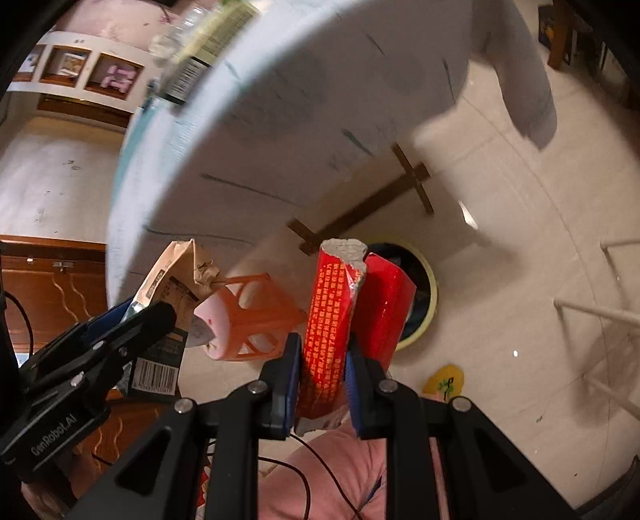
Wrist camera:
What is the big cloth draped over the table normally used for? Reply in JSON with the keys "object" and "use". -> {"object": "tablecloth", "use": "covering and protecting a table"}
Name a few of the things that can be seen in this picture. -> Red packaging, black gripper, tablecloth, yellow slipper
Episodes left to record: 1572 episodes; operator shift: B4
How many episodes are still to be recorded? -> 1572 episodes
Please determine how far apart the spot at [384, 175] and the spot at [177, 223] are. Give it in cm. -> 70.1 centimetres
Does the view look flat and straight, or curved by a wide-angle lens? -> Curved by a wide-angle lens
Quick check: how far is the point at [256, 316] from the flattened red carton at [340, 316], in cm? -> 67.1 centimetres
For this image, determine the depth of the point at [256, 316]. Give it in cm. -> 73.2 centimetres
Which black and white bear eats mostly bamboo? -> The giant panda
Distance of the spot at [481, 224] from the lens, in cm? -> 56.9 centimetres
